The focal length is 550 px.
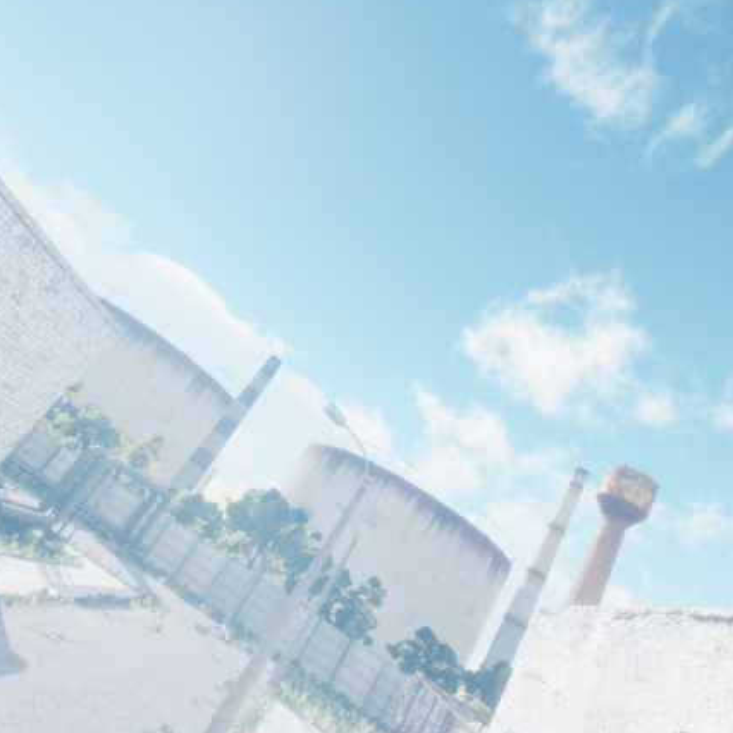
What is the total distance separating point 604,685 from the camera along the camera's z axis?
8.76 metres

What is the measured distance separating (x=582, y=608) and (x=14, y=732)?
12.0 m

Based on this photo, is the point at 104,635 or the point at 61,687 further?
the point at 104,635

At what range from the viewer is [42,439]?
47426 mm

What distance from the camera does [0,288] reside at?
23924mm

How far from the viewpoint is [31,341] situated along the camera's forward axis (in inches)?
1067

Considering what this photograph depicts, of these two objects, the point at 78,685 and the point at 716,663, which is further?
the point at 78,685

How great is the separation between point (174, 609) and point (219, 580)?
33.8 ft

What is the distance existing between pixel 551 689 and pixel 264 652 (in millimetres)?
7759

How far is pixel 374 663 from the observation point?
1644 inches

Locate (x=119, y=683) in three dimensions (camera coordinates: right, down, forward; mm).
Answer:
(-7679, 9924, 17369)

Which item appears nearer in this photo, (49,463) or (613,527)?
(49,463)

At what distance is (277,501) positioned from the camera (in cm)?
4590

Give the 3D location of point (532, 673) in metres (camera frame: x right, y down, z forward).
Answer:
(3.60, 6.63, 11.81)

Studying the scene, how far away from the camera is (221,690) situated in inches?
919

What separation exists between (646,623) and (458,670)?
40329 mm

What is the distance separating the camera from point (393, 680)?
136ft

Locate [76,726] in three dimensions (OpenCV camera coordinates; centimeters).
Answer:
(-687, 858, 1326)

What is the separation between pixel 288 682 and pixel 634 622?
98.1 ft

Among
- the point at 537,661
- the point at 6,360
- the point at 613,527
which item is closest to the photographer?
the point at 537,661

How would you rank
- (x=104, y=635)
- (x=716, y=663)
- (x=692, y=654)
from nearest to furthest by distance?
(x=716, y=663), (x=692, y=654), (x=104, y=635)

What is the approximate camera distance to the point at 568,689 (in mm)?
9863

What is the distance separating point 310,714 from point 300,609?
51.3 ft
